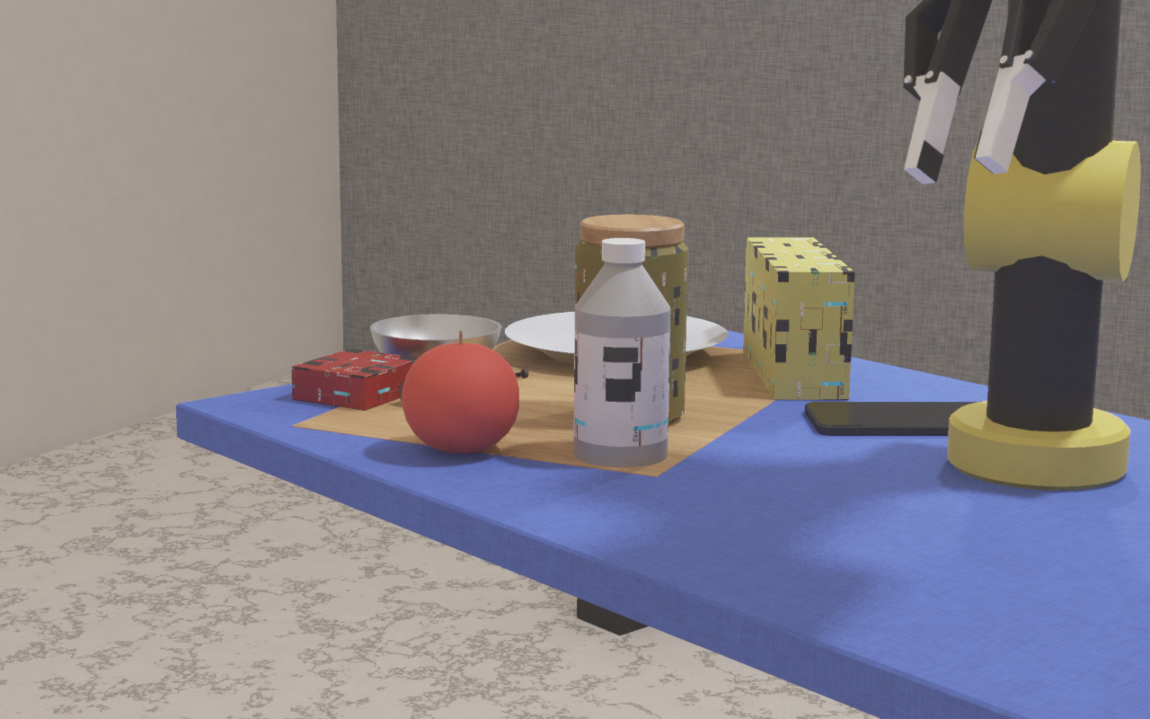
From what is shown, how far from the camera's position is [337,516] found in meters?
4.193

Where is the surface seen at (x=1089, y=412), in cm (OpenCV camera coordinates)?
(35.3, 3.7, 121.6)

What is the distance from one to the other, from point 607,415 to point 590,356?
1.69 inches

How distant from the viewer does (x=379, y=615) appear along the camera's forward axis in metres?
3.556

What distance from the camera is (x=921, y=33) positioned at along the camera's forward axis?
0.969 metres

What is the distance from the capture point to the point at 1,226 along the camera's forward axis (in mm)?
4491

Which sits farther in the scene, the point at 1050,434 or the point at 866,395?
the point at 866,395

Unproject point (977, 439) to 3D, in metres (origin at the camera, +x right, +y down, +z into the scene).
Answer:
(0.274, 0.055, 1.207)

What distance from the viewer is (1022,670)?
0.883 meters

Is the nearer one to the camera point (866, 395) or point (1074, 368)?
point (1074, 368)

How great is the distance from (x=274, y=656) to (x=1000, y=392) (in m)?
2.349

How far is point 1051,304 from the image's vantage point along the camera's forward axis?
118.7cm

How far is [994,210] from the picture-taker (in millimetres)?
1178

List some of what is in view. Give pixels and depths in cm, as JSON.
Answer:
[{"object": "box", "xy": [350, 378], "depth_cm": 138.8}, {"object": "phone", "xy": [881, 418], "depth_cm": 134.6}]

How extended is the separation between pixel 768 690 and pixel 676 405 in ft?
6.419

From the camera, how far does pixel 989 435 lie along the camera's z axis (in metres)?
1.201

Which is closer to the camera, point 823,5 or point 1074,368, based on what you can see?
point 1074,368

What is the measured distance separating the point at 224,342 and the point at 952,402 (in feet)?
13.644
